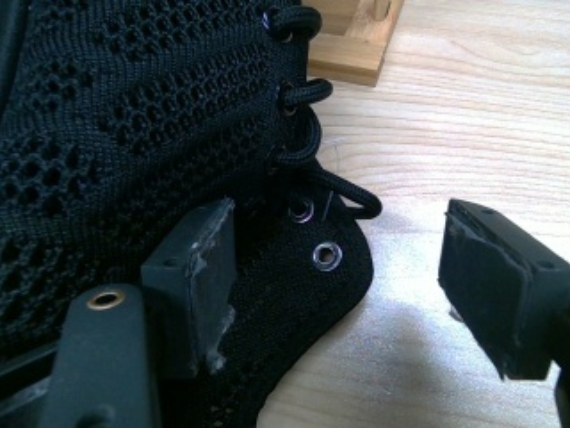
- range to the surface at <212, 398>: 10.6 cm.
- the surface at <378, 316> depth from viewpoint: 12.9 cm.
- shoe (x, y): <109, 134>
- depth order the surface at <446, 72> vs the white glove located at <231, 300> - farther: No white glove in view.
